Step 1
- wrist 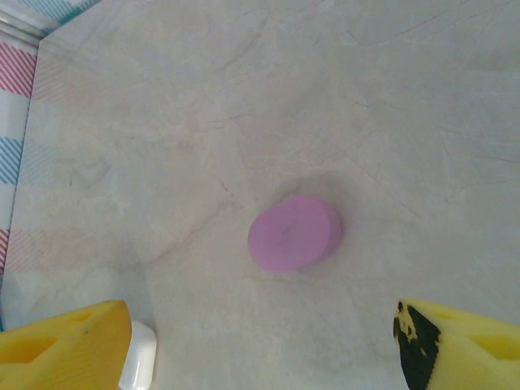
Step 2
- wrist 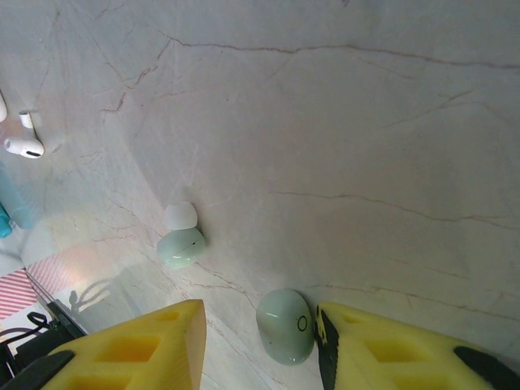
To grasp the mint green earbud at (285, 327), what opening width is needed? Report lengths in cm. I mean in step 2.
1.7
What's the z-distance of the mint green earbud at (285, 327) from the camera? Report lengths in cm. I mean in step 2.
8.9
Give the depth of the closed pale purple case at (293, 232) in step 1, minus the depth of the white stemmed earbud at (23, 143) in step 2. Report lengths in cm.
-3.2
